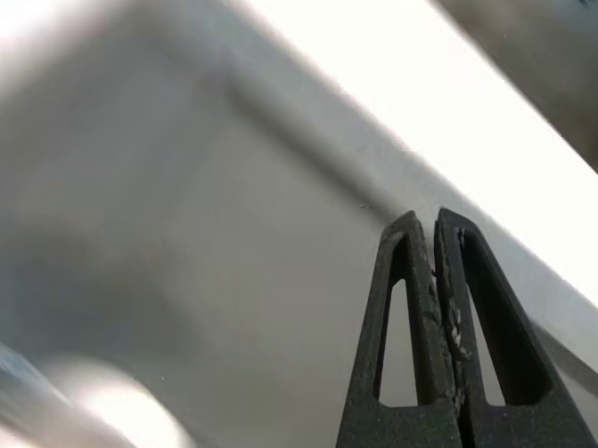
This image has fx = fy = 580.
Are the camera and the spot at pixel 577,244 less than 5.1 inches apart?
No.
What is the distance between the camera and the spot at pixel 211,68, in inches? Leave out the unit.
11.0
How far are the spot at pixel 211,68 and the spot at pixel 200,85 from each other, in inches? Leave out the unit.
0.5
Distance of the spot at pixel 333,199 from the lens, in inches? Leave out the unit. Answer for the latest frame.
12.3
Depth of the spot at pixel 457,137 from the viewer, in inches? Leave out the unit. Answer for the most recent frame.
11.7
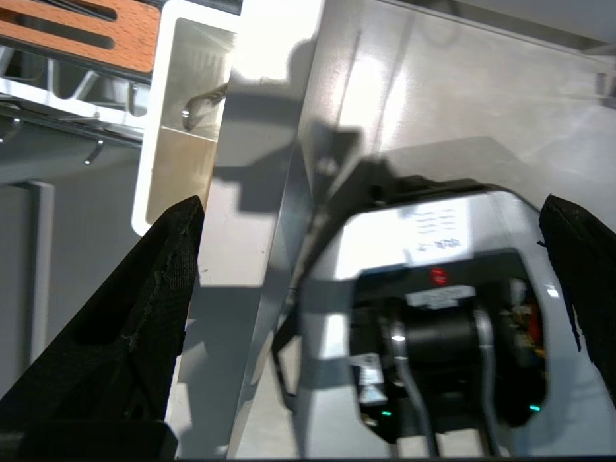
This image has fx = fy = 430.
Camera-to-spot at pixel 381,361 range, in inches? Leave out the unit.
28.1
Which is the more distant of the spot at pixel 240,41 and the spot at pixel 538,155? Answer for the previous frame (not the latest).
spot at pixel 538,155
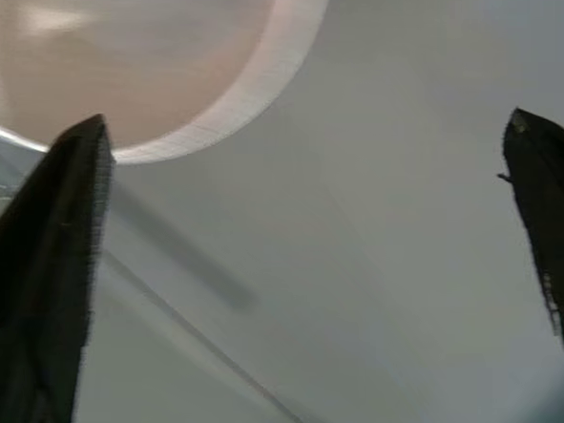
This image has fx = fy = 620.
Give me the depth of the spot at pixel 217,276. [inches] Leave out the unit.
14.7
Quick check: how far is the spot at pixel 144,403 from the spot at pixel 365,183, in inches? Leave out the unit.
10.8
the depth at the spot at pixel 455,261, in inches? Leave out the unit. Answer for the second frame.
25.9
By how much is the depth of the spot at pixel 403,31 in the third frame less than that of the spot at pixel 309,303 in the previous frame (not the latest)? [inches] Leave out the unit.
18.2
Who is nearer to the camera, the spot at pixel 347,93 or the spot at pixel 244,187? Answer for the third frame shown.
spot at pixel 347,93
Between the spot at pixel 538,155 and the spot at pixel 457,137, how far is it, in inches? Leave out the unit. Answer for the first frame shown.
2.6
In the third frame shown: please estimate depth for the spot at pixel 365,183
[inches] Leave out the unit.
11.5
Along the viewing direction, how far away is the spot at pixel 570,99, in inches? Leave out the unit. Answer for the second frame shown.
31.1
